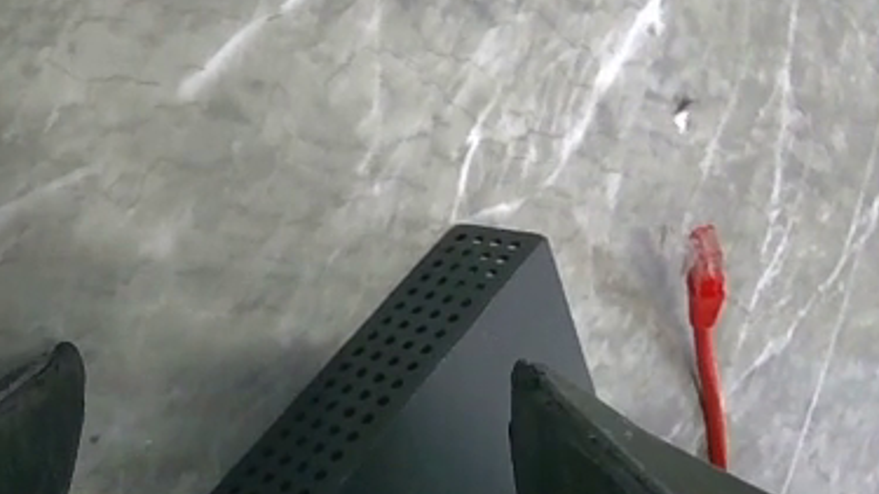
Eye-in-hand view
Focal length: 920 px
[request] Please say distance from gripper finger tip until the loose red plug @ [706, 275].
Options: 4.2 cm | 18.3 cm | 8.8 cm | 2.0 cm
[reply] 18.3 cm
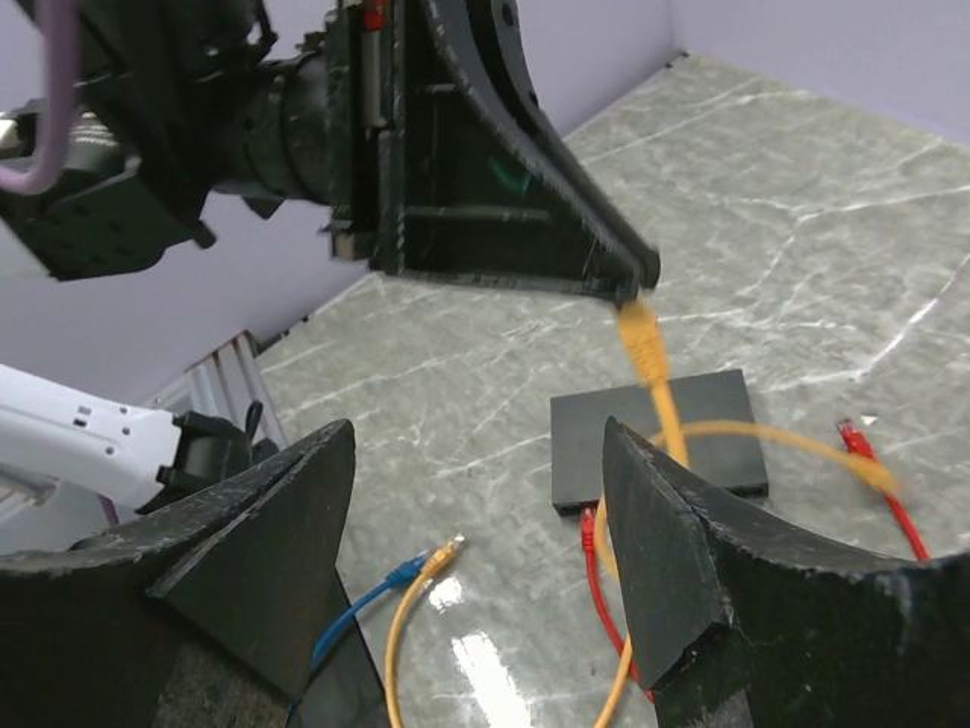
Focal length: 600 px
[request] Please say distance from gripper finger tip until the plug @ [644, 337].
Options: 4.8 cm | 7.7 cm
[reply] 7.7 cm
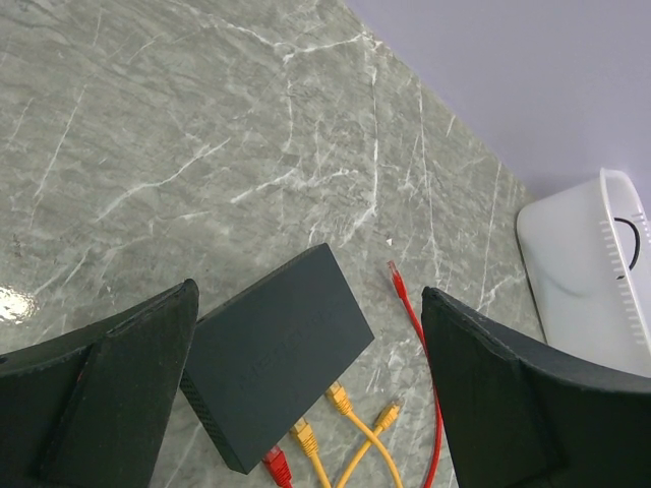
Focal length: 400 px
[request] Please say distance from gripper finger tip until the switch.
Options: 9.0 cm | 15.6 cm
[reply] 15.6 cm
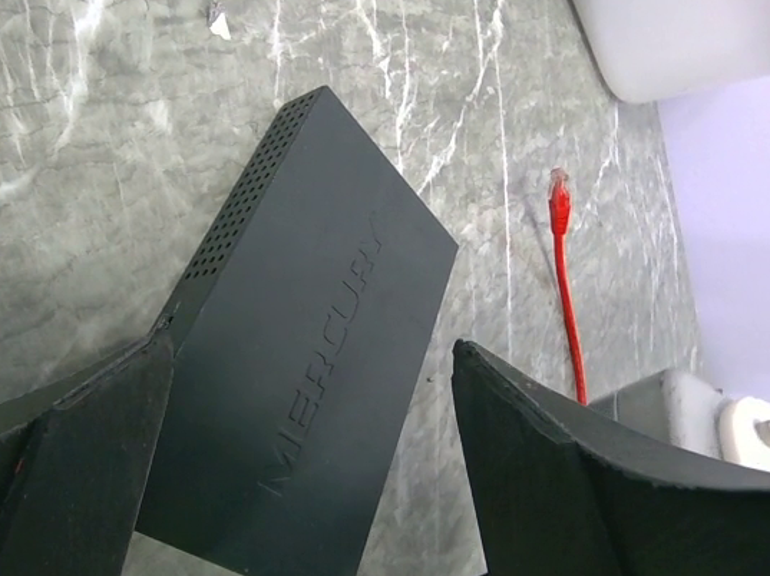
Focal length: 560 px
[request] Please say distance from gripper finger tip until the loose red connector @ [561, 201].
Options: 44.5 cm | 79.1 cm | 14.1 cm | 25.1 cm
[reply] 25.1 cm
